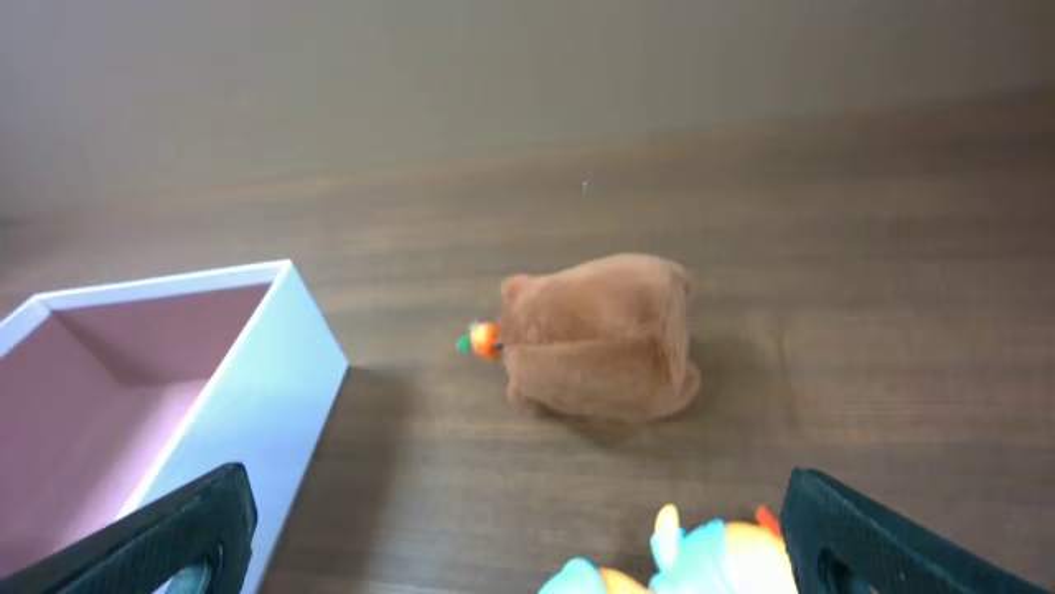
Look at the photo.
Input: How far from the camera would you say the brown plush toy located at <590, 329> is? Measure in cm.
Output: 24 centimetres
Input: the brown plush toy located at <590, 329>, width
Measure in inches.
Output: 3 inches
